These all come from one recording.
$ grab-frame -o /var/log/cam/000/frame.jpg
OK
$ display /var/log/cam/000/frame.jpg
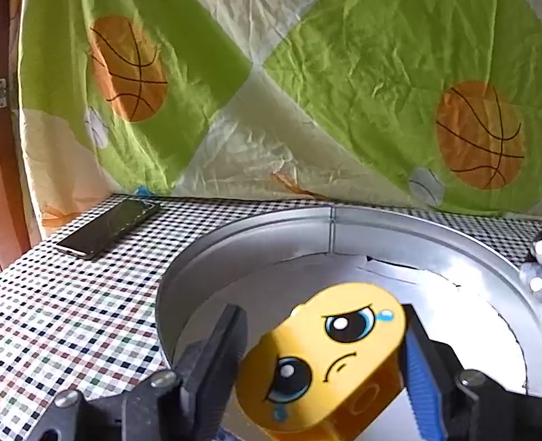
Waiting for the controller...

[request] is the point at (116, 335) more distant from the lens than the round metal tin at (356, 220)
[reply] No
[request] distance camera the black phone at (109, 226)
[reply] 0.419 m
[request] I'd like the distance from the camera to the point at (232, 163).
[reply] 0.488 m
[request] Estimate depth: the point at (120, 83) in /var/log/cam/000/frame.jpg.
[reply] 0.432 m
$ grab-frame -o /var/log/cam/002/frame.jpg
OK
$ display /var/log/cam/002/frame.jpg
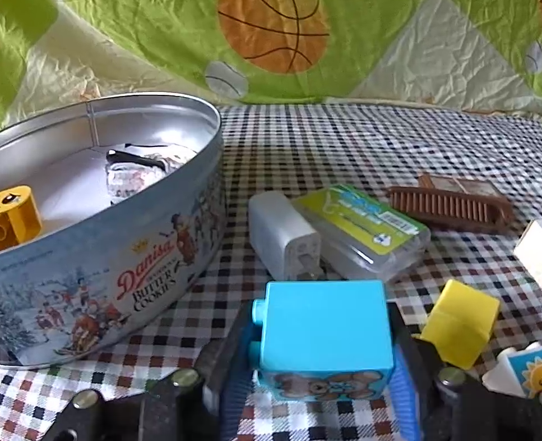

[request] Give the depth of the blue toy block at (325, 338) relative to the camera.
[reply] 0.092 m
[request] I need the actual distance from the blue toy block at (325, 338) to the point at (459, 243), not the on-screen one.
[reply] 0.167 m
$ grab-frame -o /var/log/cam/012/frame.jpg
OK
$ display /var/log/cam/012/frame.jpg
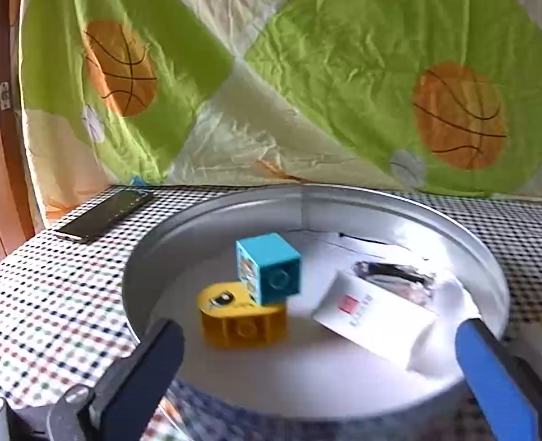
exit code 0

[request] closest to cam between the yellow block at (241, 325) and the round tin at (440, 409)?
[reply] The round tin
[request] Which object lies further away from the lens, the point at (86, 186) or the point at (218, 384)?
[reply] The point at (86, 186)
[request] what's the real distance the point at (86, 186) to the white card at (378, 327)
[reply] 0.582 m
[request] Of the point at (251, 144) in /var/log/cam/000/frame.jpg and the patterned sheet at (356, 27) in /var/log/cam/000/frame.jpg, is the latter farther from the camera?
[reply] No
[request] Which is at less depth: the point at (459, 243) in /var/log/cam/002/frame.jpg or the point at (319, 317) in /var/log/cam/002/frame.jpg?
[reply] The point at (319, 317) in /var/log/cam/002/frame.jpg
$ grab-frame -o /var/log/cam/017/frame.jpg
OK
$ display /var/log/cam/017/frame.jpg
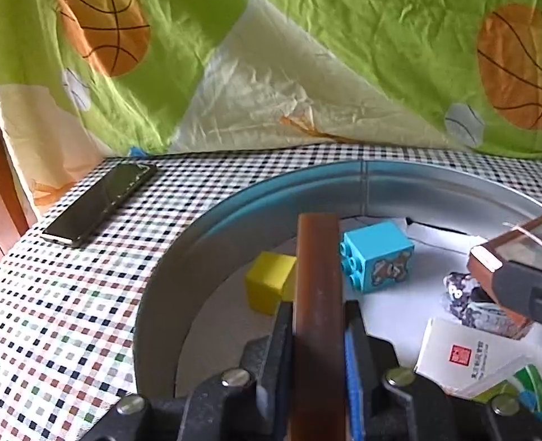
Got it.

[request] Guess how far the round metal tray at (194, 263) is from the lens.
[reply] 0.209 m
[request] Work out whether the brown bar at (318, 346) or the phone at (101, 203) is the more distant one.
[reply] The phone
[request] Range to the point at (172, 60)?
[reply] 0.366 m
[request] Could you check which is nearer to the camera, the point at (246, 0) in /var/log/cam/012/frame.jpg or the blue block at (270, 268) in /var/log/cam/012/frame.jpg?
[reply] The blue block at (270, 268) in /var/log/cam/012/frame.jpg
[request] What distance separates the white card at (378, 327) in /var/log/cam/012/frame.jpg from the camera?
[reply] 0.199 m
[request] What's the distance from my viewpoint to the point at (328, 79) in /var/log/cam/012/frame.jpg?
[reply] 0.430 m
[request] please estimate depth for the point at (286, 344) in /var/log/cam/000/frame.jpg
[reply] 0.106 m
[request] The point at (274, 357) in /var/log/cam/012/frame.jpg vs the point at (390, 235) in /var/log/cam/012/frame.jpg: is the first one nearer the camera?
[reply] Yes
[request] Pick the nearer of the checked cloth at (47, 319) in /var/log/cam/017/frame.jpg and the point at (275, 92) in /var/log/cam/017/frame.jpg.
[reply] The checked cloth at (47, 319) in /var/log/cam/017/frame.jpg
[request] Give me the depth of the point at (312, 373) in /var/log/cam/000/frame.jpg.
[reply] 0.094 m
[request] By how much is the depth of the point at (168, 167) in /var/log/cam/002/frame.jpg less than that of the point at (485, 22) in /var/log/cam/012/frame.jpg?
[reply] 0.102 m
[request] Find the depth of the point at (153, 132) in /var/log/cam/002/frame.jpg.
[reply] 0.323 m
